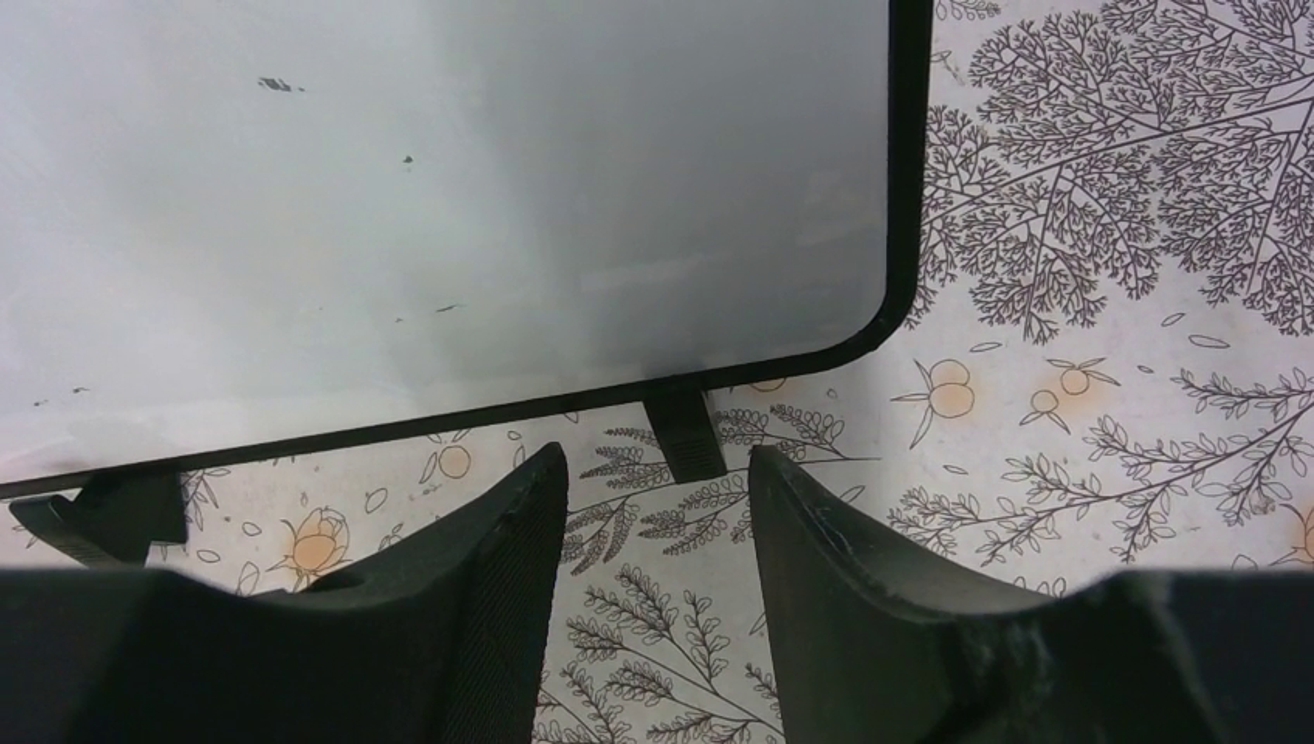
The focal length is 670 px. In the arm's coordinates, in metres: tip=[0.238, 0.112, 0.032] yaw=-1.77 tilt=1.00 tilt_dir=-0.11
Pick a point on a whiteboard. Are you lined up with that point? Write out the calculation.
Whiteboard: at (394, 210)
Spot straight below the gripper: (661, 462)
Error right in the picture ≈ -0.037 m
Error up in the picture ≈ 0.042 m
Picture right, in the arm's axes = (cos(yaw), sin(yaw)) = (cos(-1.77), sin(-1.77)) = (-0.198, -0.980)
Picture up, in the arm's axes = (-sin(yaw), cos(yaw)) = (0.980, -0.198)
Move = error right * picture right + error up * picture up = -0.037 * (-0.198, -0.980) + 0.042 * (0.980, -0.198) = (0.048, 0.028) m
Target = tip + move = (0.238, 0.112) + (0.048, 0.028) = (0.286, 0.140) m
Length of the move = sqrt(0.048^2 + 0.028^2) = 0.056 m
Lined up (within 0.02 m)? 0.056 >= 0.02, so no
